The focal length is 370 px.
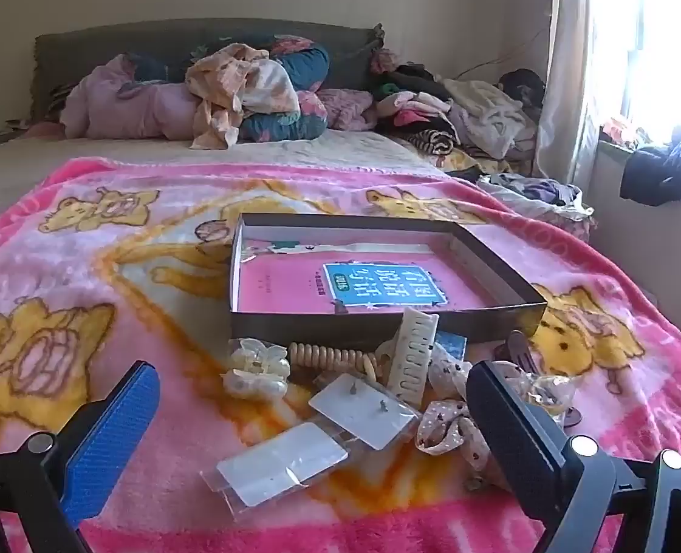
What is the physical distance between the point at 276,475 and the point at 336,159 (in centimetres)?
99.1

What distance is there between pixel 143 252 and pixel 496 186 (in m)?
1.501

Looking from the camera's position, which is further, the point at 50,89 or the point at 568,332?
the point at 50,89

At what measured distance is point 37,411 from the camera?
7.36 inches

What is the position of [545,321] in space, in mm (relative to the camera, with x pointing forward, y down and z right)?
(380, 52, 234)

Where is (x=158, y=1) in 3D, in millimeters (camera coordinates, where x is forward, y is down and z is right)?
(1634, -1694, -1080)

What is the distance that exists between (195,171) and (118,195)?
0.641ft

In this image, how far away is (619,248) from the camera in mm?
1442

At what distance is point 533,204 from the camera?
135.8cm

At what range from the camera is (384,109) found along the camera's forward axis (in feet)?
5.806

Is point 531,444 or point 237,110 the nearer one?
point 531,444

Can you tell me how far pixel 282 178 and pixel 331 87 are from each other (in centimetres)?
146.3

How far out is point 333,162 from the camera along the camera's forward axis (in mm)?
1027

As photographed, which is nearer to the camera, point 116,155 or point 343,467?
point 343,467

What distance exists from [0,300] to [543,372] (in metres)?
0.554

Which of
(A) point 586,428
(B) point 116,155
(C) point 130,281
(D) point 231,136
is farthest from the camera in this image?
(D) point 231,136

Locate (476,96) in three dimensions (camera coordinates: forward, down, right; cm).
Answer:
(176.5, -95.7, 75.4)

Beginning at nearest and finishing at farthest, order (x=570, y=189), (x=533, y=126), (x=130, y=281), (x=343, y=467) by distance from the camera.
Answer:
(x=343, y=467)
(x=130, y=281)
(x=570, y=189)
(x=533, y=126)

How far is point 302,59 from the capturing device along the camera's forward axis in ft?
4.385

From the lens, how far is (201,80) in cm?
114.7

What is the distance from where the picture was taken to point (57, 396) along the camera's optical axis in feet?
0.677

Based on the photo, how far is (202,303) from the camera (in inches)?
13.34

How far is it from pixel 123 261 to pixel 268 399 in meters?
0.265
